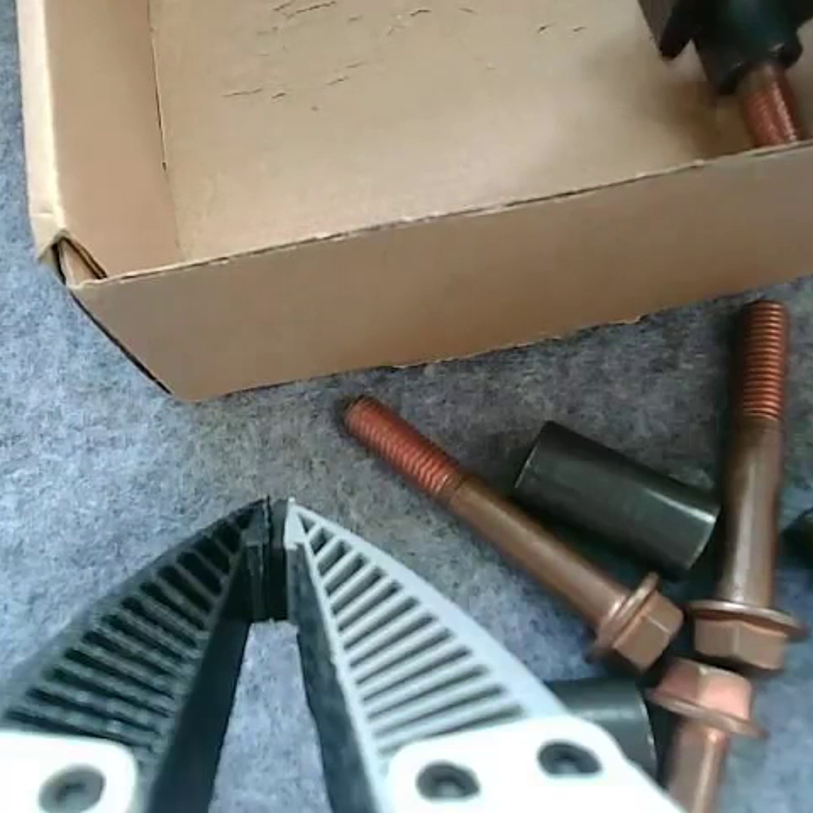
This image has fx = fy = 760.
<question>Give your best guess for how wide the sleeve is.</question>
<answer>15mm.</answer>
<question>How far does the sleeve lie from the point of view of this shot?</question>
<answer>135mm.</answer>
